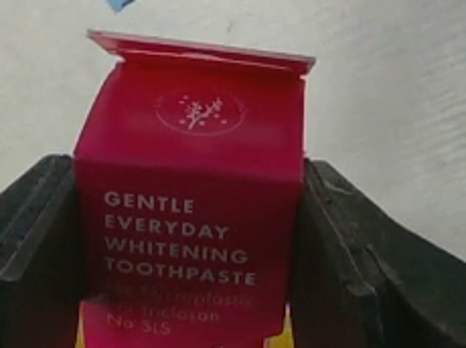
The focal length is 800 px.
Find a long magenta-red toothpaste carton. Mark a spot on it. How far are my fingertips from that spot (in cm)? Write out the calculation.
Where the fingertips would meet: pixel (172, 158), depth ≈ 14.9 cm
Long magenta-red toothpaste carton: pixel (189, 152), depth ≈ 12.0 cm
Ahead = object depth − fingertip depth = 12.0 − 14.9 = -2.9 cm
Right of the fingertips ≈ 0.3 cm
Down from the fingertips ≈ -0.5 cm
Straight-line distance = √(ahead² + right² + down²) = √((-2.9)² + 0.3² + (-0.5)²) = 3.0 cm
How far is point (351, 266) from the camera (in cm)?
9.0
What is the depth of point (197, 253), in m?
0.12
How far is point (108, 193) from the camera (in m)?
0.12
